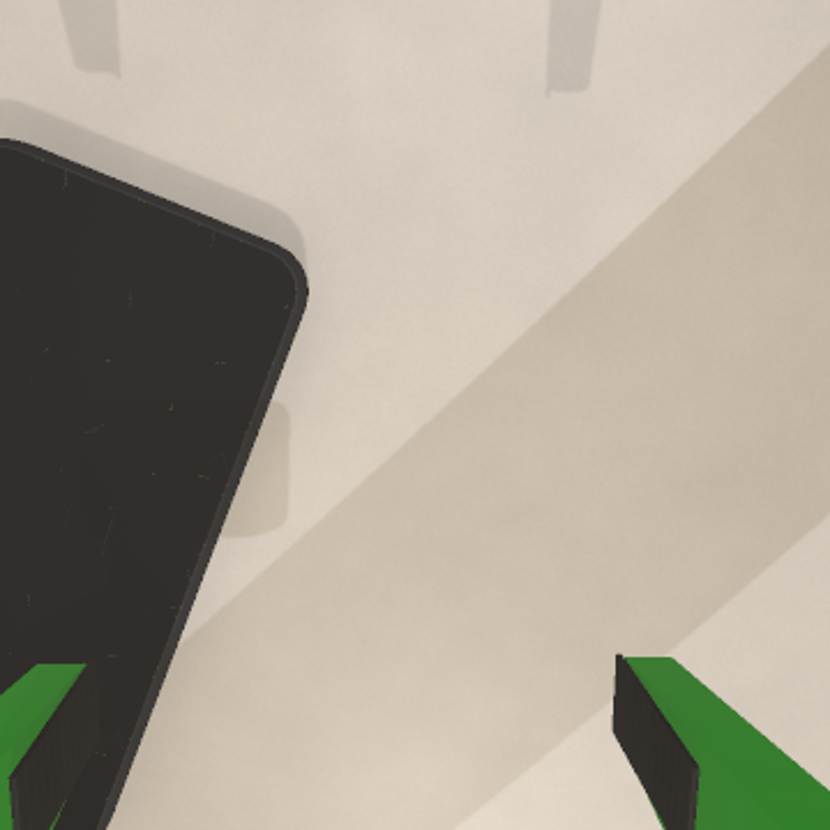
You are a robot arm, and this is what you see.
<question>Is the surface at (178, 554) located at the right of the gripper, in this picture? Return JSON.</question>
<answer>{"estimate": false}</answer>
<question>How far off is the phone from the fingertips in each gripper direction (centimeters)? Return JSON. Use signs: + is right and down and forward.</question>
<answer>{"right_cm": -6.5, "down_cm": -1.5, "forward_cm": 6.9}</answer>
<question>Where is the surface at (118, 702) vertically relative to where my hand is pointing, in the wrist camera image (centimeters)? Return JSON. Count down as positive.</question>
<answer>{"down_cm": 4.0}</answer>
